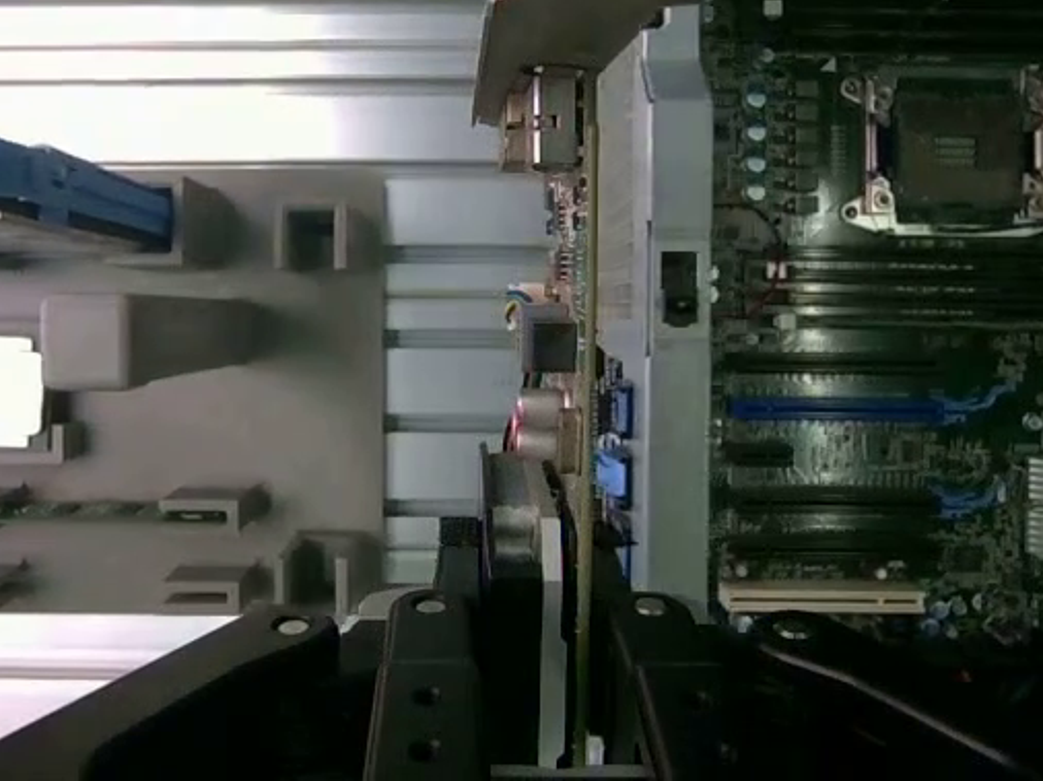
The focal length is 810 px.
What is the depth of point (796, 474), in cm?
35.9
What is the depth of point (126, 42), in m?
0.39
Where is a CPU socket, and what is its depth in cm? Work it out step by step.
Pixel: (965, 143)
Edge pixels: (961, 69), (961, 235)
Size in the image = 235 − 69 = 166 px
Physical size ≈ 7.5 cm
Distance = focal length × physical size / size in the image = 810 × 7.5 / 166 = 36.6 cm
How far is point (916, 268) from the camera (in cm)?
35.8
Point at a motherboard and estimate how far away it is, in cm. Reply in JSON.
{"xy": [932, 328], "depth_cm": 35.8}
